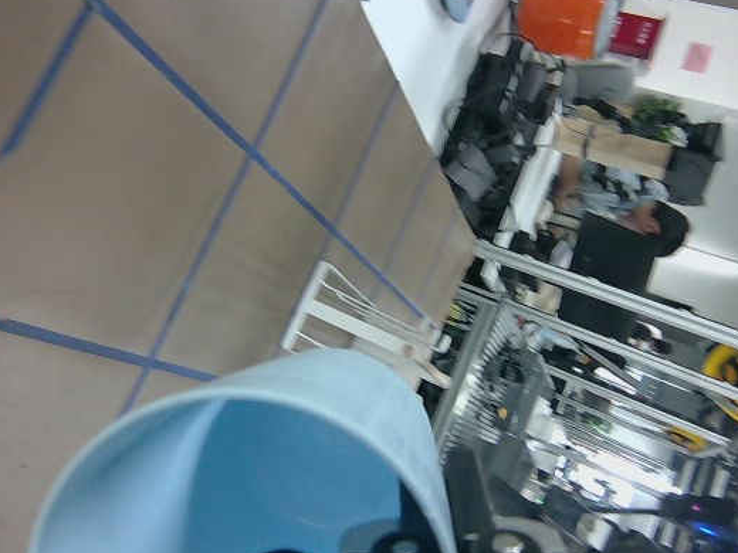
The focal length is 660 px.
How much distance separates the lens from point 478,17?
1303 mm

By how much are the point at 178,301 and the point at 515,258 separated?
1.05 metres

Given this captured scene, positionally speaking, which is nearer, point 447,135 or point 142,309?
point 142,309

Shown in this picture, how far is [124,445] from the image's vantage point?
0.15 metres

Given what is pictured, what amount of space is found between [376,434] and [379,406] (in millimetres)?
19

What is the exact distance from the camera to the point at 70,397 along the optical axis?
1.940 feet

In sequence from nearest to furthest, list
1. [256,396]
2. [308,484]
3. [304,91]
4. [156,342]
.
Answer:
[256,396]
[308,484]
[156,342]
[304,91]

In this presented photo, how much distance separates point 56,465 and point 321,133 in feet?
1.49

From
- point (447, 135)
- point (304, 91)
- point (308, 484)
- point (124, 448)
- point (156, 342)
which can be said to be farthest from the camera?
point (447, 135)

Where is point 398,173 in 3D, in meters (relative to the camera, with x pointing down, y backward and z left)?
(-0.165, -1.046, -0.047)

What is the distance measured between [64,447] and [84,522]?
20.33 inches

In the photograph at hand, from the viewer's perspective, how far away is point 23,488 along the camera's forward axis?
0.58m

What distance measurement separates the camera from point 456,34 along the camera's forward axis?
4.027ft

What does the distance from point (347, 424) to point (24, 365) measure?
1.601 feet

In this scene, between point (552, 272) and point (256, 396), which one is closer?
point (256, 396)

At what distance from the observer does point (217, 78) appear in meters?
0.61

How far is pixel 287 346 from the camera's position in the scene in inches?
35.44

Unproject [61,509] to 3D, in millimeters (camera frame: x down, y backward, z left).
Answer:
(49, -140, 64)

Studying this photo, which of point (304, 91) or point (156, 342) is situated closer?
point (156, 342)

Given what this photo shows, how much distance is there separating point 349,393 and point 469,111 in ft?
4.31

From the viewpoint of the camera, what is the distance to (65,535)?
14.2 cm

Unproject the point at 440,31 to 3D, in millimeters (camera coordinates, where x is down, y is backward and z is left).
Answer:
(-438, -1161, -128)

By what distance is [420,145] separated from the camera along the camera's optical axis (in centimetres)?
108.9
